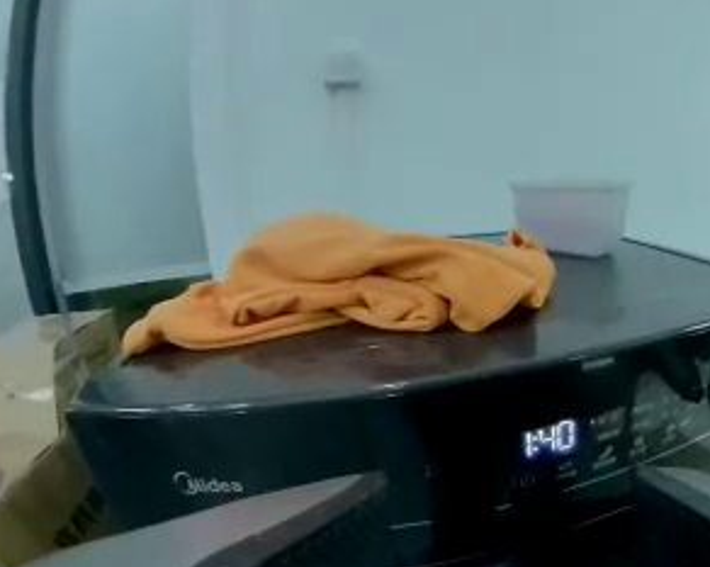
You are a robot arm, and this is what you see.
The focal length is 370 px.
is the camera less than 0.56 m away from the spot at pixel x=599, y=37 no
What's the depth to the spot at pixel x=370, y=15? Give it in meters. 0.828
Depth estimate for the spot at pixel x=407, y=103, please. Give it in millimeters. 866
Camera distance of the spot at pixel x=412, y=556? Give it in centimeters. 20.8
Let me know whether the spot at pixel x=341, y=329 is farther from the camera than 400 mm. no
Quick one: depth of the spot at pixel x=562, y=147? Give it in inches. 32.6
